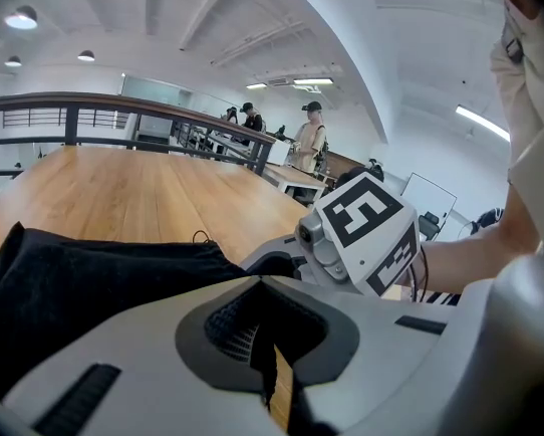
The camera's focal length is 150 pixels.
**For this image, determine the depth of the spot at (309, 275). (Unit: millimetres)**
135 millimetres

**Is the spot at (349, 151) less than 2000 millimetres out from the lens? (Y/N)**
N

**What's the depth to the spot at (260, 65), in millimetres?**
3329 millimetres

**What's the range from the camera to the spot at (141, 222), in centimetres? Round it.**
22 centimetres

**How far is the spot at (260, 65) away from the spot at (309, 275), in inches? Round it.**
223 inches

